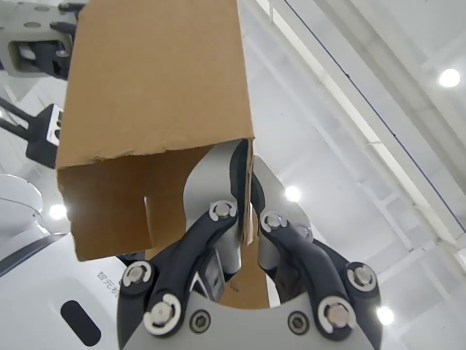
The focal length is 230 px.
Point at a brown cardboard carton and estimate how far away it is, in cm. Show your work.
Position in the image: (157, 89)
Endpoints: (65, 105), (246, 84)
Apparent size = sqrt((246 - 65)^2 + (105 - 84)^2) = 182 px
Actual size: about 8.9 cm
Distance from the camera = focal length * actual size / apparent size = 230 * 8.9 / 182 = 11.2 cm
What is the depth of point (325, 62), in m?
4.558
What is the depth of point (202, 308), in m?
0.063
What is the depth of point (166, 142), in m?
0.106
